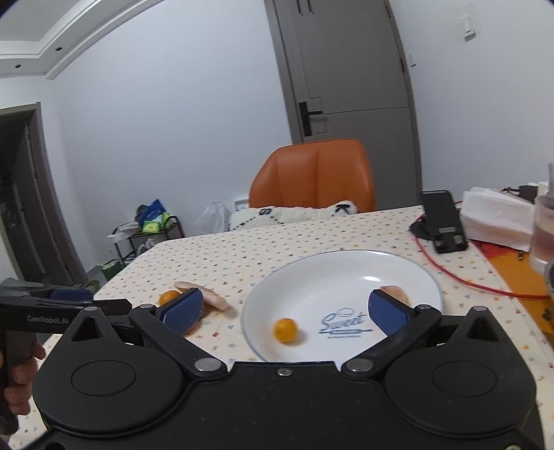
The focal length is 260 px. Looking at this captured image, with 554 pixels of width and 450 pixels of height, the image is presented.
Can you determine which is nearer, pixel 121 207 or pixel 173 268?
pixel 173 268

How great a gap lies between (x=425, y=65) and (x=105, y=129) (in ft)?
8.255

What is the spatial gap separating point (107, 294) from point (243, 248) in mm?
303

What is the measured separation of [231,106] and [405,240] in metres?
1.626

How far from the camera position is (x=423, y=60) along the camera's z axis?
1134mm

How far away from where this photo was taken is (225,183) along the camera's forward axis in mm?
1857

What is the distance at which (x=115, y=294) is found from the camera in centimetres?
41.0

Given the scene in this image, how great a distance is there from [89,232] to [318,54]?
2.704 m

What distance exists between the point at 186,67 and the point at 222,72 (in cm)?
30.5

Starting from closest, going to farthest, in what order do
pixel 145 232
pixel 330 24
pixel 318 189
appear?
pixel 318 189
pixel 330 24
pixel 145 232

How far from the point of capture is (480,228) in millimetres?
331

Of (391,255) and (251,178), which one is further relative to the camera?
(251,178)

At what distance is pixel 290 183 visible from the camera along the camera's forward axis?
93.9 centimetres

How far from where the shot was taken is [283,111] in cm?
163.1

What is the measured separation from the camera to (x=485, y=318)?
67mm

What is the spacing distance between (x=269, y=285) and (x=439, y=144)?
144.9cm

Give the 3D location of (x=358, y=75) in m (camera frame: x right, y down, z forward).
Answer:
(0.497, -1.031, 1.470)

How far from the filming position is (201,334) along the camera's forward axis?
28.8 cm

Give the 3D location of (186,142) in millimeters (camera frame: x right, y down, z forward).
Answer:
(-742, -647, 1770)

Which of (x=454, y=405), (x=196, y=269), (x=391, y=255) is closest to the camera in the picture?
(x=454, y=405)

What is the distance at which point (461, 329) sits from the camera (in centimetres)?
6.5

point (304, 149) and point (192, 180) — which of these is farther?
point (192, 180)

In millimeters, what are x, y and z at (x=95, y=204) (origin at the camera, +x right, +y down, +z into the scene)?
(-1882, -245, 2046)
